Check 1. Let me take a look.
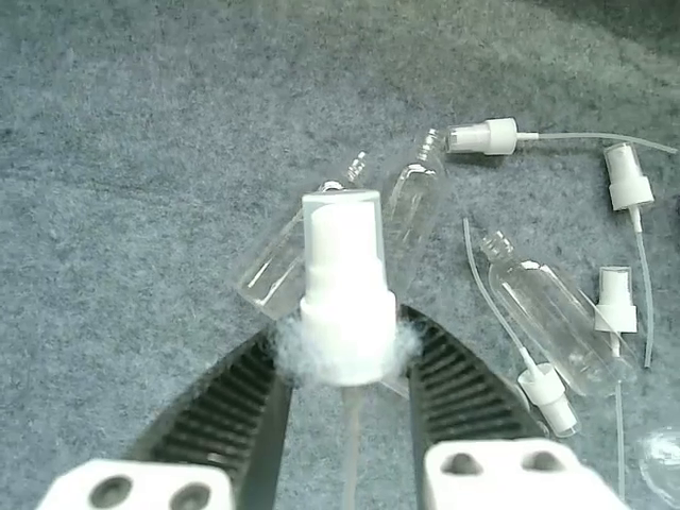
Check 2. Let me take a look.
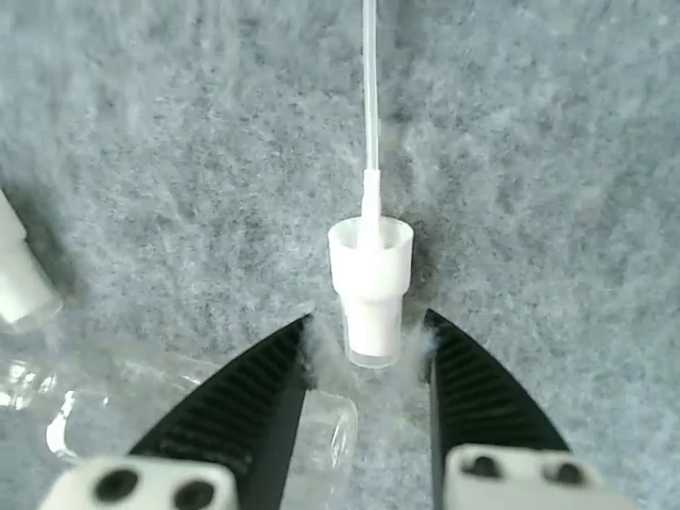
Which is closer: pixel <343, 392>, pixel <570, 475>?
Pixel <570, 475>.

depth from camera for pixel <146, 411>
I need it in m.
0.177 m.

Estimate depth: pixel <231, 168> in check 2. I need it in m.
0.136 m.

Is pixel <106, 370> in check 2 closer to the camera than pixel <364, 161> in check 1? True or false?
True.

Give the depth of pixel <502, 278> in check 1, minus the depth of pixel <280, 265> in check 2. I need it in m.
0.166 m.

